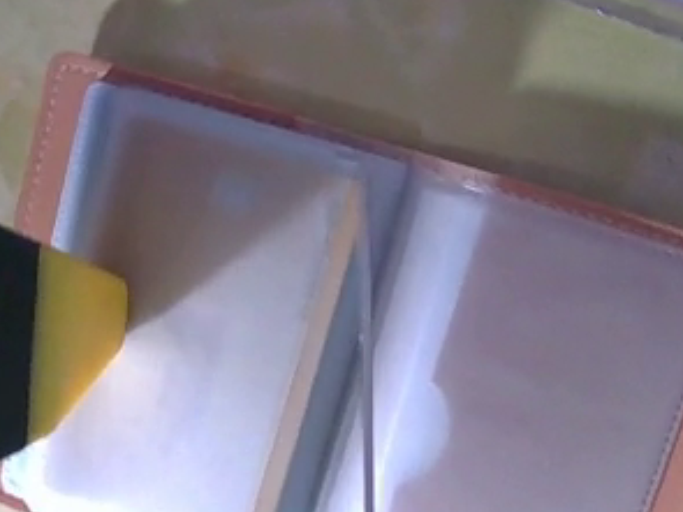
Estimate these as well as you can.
What depth does the camera see the thin sheet seen at (366, 420) at?

About 177 mm from the camera.

Work out how far the point at (278, 258) is from the camera's viewpoint.

Approximately 178 mm.

Camera-to-point at (1, 471) range?

It's about 206 mm away.

what is distance of the point at (570, 84) to the camera

Looks like 176 mm.

